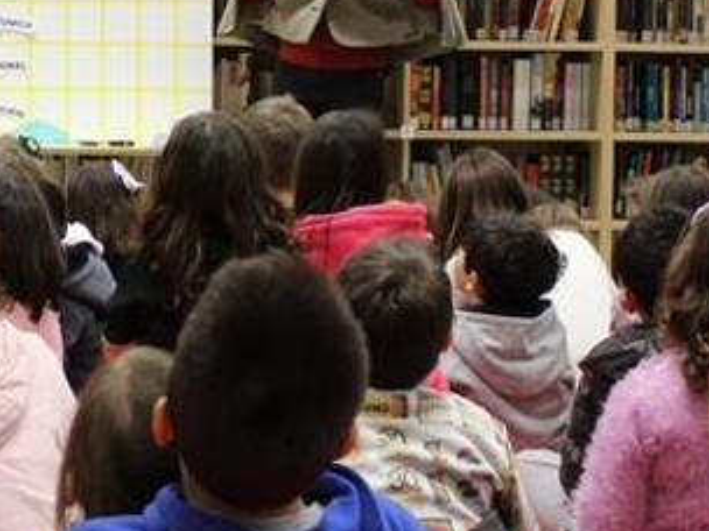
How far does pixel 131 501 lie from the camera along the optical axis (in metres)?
2.05

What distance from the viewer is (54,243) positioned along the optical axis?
4191mm

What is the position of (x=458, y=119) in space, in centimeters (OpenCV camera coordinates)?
(39, -54, 870)

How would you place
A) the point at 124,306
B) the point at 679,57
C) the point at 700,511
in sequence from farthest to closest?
the point at 679,57, the point at 124,306, the point at 700,511

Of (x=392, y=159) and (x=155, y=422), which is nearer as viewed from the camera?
(x=155, y=422)

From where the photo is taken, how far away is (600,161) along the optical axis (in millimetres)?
8726

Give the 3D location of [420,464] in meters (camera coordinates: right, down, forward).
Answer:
(0.09, 0.26, 3.06)

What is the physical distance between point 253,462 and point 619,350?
1884 millimetres

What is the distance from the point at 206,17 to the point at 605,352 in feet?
15.0

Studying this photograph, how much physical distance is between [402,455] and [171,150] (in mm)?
1367

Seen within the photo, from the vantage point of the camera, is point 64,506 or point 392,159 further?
point 392,159

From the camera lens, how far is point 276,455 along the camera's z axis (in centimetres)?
186

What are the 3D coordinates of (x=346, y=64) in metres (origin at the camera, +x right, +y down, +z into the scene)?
(-0.03, -0.65, 7.52)

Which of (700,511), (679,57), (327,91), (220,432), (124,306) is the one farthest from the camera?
(679,57)

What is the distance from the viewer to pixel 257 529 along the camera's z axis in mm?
1887

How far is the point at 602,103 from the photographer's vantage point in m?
8.69

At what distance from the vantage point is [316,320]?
1857 millimetres

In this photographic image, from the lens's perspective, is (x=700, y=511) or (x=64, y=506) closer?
(x=64, y=506)

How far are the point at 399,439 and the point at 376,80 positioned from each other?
4.59 metres

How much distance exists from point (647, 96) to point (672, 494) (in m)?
6.05

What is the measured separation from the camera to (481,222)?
4196 millimetres

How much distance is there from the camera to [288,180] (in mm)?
5517

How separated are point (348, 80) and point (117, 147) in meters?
0.86
